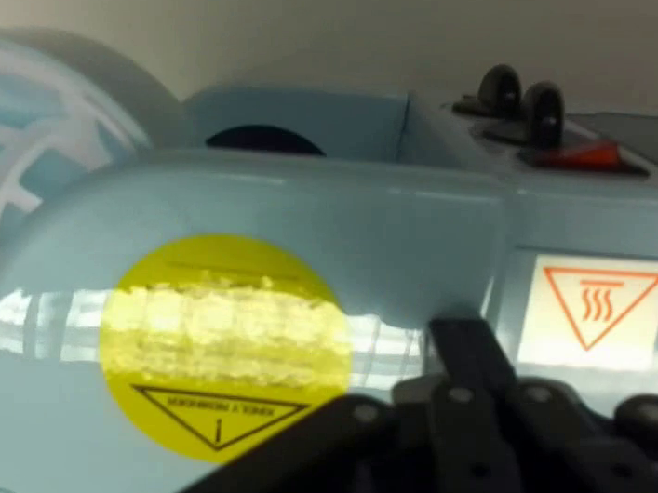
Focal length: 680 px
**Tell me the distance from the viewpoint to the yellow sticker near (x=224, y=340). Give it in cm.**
Around 17.2 cm

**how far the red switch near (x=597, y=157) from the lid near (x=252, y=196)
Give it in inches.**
Around 3.6 in

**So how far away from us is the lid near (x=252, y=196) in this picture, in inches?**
Around 6.3 in

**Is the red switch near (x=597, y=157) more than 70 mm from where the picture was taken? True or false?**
True

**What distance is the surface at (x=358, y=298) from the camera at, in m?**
Around 0.169 m

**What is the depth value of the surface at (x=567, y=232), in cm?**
Around 17.0 cm

